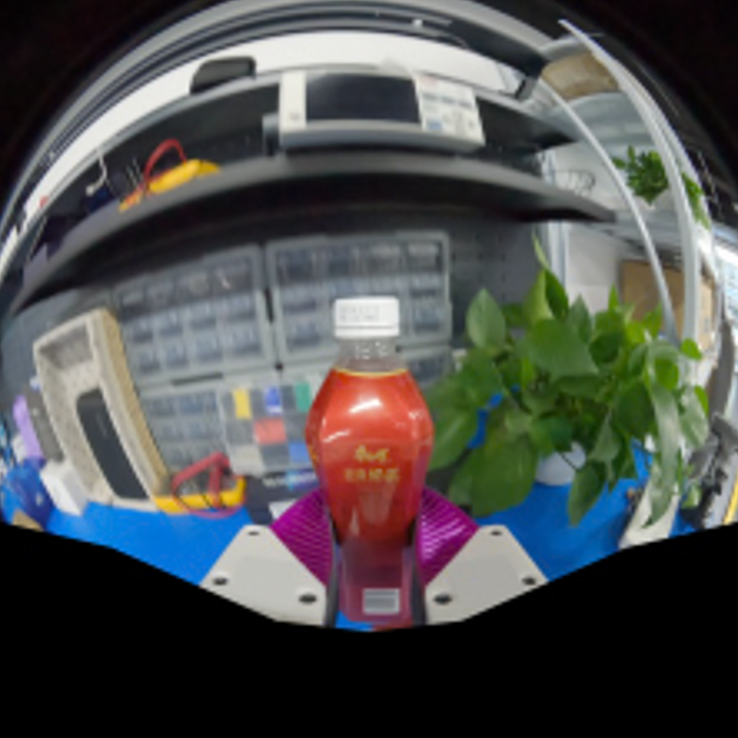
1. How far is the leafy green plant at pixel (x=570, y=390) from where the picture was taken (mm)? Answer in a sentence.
The depth of the leafy green plant at pixel (x=570, y=390) is 268 mm.
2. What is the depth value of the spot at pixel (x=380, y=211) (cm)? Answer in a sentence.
From the viewpoint of this photo, the spot at pixel (x=380, y=211) is 52.0 cm away.
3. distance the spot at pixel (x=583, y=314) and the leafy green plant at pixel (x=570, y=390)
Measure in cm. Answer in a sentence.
The segment joining the spot at pixel (x=583, y=314) and the leafy green plant at pixel (x=570, y=390) has a length of 12.8 cm.
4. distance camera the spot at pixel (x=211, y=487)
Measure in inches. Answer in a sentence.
Looking through the camera, the spot at pixel (x=211, y=487) is about 15.0 in away.
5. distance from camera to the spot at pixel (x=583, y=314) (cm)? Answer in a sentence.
The depth of the spot at pixel (x=583, y=314) is 31.1 cm.
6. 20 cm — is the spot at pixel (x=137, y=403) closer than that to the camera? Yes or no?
no
